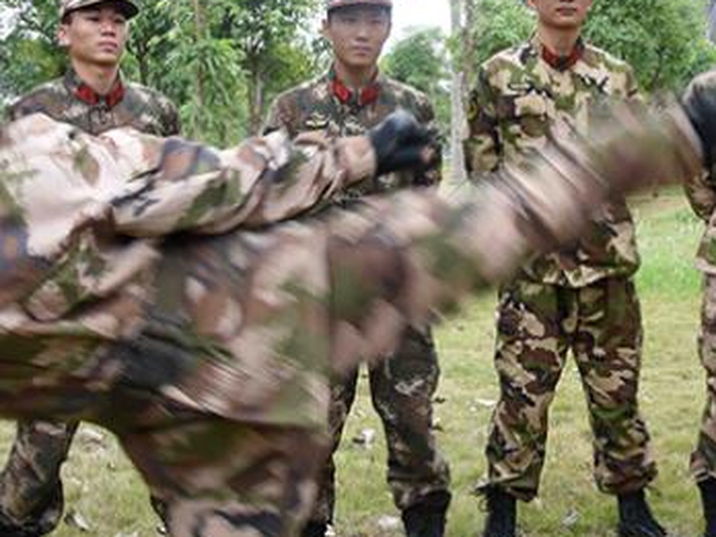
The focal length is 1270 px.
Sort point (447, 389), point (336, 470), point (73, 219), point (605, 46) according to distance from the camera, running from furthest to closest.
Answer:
point (605, 46)
point (447, 389)
point (336, 470)
point (73, 219)

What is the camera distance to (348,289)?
2818mm

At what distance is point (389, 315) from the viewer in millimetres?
2858

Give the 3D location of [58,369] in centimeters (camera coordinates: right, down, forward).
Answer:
(-61, 20, 268)

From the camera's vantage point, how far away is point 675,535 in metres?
5.58

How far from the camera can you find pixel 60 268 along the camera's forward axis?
2594 millimetres

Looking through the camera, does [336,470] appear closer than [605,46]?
Yes

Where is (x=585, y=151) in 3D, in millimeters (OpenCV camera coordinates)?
(531, -274, 2920)

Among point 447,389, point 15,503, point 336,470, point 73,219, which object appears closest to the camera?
point 73,219

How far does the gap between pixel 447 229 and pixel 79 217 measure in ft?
2.56

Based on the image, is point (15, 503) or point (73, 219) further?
point (15, 503)

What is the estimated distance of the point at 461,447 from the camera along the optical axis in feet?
23.8

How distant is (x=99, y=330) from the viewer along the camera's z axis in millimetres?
2633

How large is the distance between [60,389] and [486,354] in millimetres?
7764

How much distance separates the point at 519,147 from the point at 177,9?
25.2 m

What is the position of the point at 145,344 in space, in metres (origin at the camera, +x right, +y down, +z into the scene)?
(-0.44, 0.15, 2.67)

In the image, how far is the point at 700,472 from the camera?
18.1 ft

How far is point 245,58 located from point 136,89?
1045 inches

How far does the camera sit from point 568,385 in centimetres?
914

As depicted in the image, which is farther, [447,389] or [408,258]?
[447,389]

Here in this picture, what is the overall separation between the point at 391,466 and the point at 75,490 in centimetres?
209

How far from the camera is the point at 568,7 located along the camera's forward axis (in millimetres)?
5397

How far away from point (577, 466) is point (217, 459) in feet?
14.1
